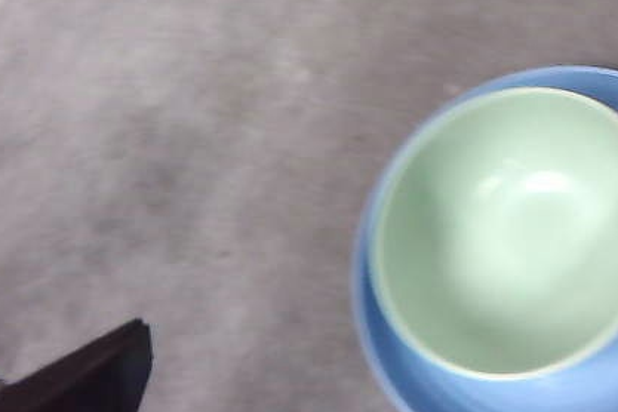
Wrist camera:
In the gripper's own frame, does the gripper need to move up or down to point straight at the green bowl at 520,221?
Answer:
down
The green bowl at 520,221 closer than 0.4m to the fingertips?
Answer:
yep
